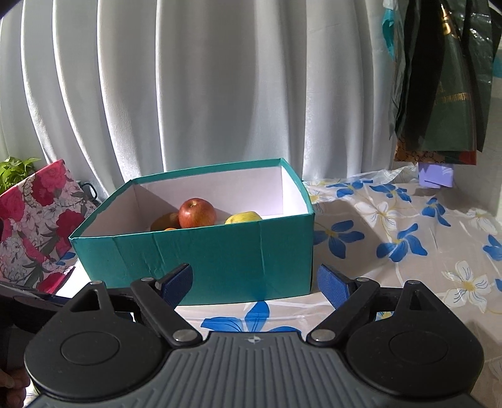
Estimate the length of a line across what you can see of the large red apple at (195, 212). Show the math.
Physical size: about 6.2 cm
Opposite edges: (178, 214), (215, 210)
Size in pixels = sqrt((215 - 178)^2 + (214 - 210)^2) = 37 px
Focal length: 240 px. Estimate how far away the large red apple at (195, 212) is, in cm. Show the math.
Distance = focal length * physical size / size in pixels = 240 * 6.2 / 37 = 40.2 cm
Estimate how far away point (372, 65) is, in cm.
41.4
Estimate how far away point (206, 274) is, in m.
0.237
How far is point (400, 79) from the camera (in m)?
0.278
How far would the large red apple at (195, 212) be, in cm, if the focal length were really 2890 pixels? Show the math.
Distance = focal length * physical size / size in pixels = 2890 * 6.2 / 37 = 484.3 cm
